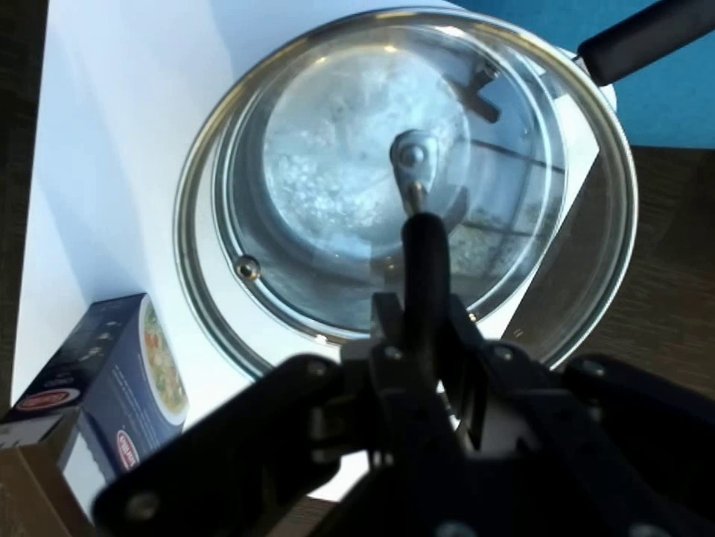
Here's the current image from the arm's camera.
Q: The black loop handle at (426, 250) is how far from the spot at pixel (281, 403) in centimeters?
A: 7.3 cm
Q: From this vantage point, how far off is the black loop handle at (426, 250) in centimeters?
A: 16.2 cm
Q: Find the real distance, not the image one, between the spot at pixel (698, 265) and the spot at pixel (637, 379). [centimeters]
A: 122.2 cm
Q: If I'm looking through this camera, how far away is the spot at pixel (698, 265) in centimeters?
A: 116.8 cm
Q: is the spot at pixel (193, 288) more distant from the lens than the spot at pixel (637, 379)
Write 1 for yes and 0 for no.
A: 1
